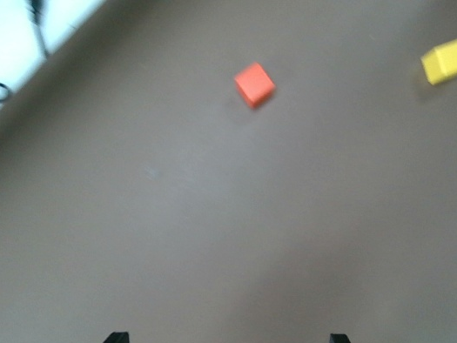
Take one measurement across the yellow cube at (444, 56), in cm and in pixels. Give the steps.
Physical size ≈ 5.9 cm
Edge pixels: (440, 45), (452, 77)
Apparent size = √((452 − 440)² + (77 − 45)²) = 34 px
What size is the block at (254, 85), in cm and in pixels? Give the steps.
Physical size ≈ 6.4 cm
Edge pixels: (243, 69), (265, 100)
Apparent size = √((265 − 243)² + (100 − 69)²) = 38 px
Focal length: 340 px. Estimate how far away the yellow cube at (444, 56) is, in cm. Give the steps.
Depth = focal length × physical size / apparent size = 340 × 5.9 / 34 = 59.0 cm
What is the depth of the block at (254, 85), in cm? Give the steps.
Depth = focal length × physical size / apparent size = 340 × 6.4 / 38 = 57.3 cm
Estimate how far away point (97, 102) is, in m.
0.622
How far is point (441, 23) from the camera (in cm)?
62.6
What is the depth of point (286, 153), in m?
0.634
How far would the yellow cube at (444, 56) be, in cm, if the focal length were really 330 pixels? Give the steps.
Depth = focal length × physical size / apparent size = 330 × 5.9 / 34 = 57.3 cm
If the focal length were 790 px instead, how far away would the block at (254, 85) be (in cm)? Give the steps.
Depth = focal length × physical size / apparent size = 790 × 6.4 / 38 = 133.1 cm
